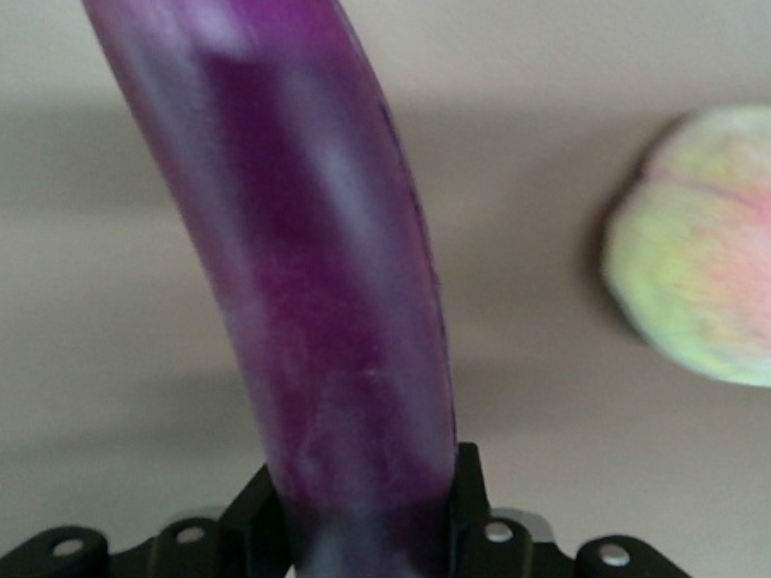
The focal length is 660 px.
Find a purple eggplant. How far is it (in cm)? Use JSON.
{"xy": [244, 75], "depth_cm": 9.1}
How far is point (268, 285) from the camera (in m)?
0.10
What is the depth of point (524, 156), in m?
0.20
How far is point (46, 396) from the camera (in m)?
0.19
